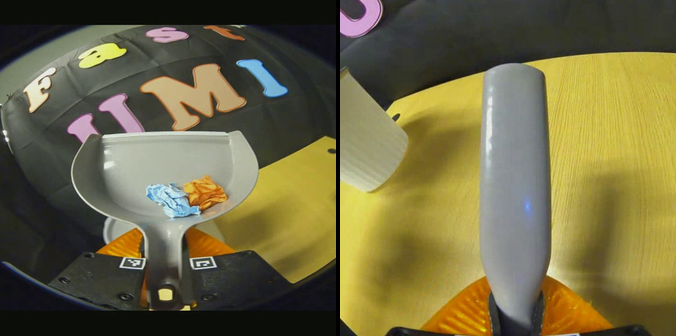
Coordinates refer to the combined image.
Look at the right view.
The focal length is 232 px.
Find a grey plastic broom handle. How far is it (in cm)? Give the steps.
Pixel: (515, 178)
Edge pixels: (479, 196), (550, 196)
Span in pixels = 550 - 479 = 71 px
True span ≈ 3.1 cm
Distance = focal length × true span / span in pixels = 232 × 3.1 / 71 = 10.1 cm
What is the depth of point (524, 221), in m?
0.097
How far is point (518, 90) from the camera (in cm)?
9.9
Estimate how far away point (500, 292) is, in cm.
10.0
